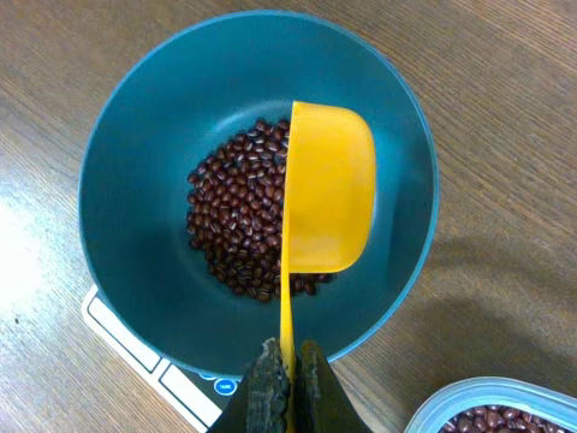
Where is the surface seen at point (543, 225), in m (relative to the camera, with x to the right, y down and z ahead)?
(0.163, 0.006, 0.244)

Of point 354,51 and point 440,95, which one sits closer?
point 354,51

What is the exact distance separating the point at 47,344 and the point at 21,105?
0.199 m

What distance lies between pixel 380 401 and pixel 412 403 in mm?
20

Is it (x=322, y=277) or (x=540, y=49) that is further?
(x=540, y=49)

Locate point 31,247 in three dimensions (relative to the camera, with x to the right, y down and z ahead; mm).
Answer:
(-204, 24, 313)

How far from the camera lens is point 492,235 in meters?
0.249

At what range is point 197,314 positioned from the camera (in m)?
0.213

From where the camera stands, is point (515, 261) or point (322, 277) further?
point (515, 261)

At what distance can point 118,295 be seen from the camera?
0.613 feet

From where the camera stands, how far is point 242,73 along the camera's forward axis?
218 millimetres

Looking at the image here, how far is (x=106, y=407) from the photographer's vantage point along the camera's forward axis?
0.286 metres

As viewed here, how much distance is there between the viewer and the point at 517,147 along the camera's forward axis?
252 millimetres

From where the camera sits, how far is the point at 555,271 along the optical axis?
9.42 inches

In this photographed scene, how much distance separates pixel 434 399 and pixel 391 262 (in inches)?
2.69

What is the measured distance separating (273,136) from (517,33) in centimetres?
18.4

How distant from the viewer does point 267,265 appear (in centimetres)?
23.0

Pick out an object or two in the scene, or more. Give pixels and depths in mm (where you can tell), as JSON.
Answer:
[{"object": "beans", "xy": [230, 229], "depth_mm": 236}, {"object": "yellow scoop", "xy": [327, 187]}, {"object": "bowl", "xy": [126, 143], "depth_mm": 209}]
